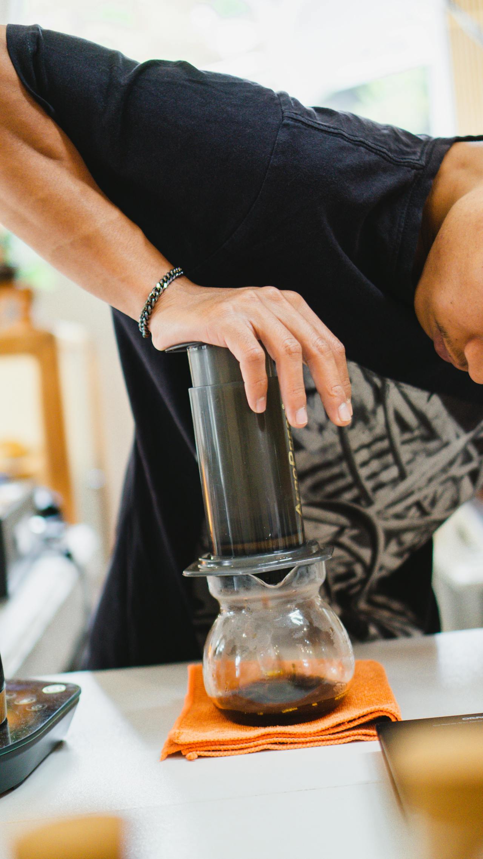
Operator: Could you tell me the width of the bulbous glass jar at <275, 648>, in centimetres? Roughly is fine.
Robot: 11 cm
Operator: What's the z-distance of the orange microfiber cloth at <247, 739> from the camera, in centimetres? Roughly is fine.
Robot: 79 cm
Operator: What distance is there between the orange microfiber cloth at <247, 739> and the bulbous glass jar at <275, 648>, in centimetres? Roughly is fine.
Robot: 7 cm
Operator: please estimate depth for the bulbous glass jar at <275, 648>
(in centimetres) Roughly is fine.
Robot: 80 cm
